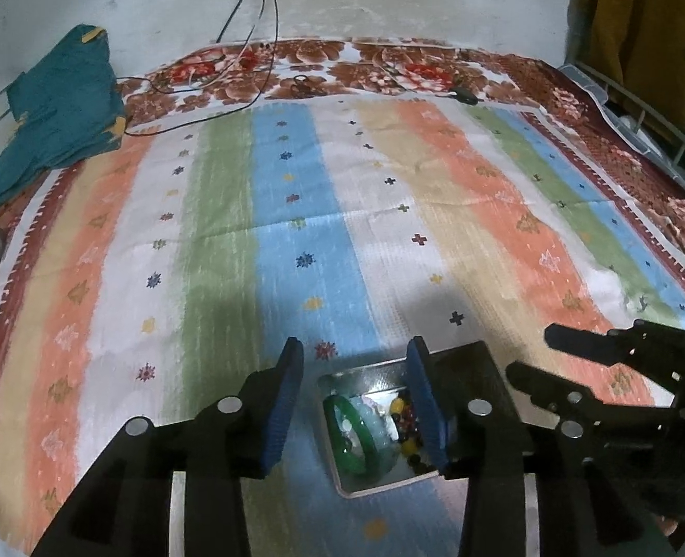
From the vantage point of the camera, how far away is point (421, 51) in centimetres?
79.5

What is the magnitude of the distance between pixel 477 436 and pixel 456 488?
20.3cm

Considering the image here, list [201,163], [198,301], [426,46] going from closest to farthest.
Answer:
[198,301] < [201,163] < [426,46]

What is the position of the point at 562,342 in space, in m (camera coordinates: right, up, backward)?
(0.137, -0.041, -0.163)

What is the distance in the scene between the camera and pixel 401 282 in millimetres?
351

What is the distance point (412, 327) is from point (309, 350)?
0.106m

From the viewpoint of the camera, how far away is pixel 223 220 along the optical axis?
402mm

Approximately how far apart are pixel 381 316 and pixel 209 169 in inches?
14.32

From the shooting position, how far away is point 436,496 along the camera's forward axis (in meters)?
0.207

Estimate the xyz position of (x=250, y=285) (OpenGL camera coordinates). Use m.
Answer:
(-0.101, -0.008, -0.342)

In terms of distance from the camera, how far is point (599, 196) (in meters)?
0.511

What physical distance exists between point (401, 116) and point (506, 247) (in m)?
0.390

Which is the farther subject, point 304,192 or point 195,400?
point 304,192

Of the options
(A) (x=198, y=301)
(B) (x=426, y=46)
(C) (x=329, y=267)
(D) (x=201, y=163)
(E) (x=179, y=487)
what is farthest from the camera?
(B) (x=426, y=46)

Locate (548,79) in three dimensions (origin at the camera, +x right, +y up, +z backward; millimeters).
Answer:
(727, 700, -793)

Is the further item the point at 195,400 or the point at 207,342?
the point at 207,342

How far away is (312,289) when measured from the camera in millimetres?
345

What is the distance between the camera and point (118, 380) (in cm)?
25.5

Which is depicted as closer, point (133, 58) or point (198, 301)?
point (198, 301)

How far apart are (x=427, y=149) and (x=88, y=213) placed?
606 millimetres

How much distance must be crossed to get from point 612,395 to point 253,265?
45.9 centimetres

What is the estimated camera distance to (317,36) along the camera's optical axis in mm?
765

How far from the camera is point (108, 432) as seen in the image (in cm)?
21.9
